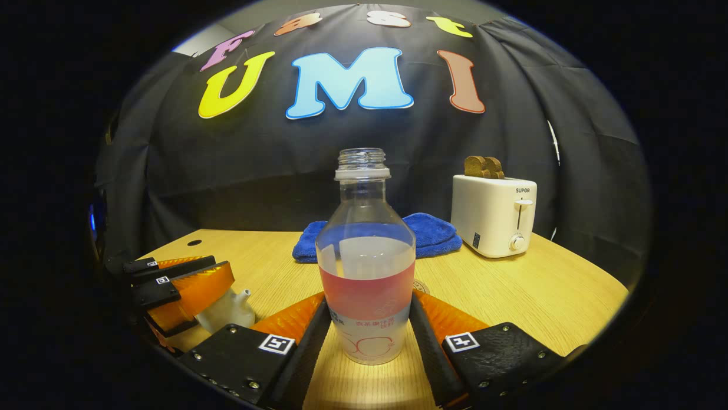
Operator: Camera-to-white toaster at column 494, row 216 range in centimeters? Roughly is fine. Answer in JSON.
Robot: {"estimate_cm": 26}
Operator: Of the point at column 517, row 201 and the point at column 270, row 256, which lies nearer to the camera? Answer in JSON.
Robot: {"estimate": "point at column 517, row 201"}
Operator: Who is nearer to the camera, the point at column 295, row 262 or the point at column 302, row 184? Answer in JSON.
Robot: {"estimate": "point at column 295, row 262"}
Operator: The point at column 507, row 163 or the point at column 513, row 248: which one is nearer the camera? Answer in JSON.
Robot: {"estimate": "point at column 513, row 248"}
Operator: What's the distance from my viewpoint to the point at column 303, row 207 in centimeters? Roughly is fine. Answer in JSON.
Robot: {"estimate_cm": 50}
